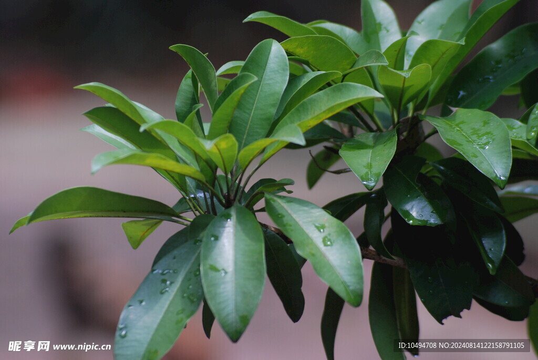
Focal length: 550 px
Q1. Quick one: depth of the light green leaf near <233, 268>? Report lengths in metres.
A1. It's roughly 0.340 metres from the lens.

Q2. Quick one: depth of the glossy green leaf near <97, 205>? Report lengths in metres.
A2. It's roughly 0.385 metres from the lens.

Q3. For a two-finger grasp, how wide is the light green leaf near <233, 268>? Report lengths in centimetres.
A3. About 3.9 centimetres.

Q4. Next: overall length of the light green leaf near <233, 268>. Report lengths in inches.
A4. 3.3 inches, roughly.

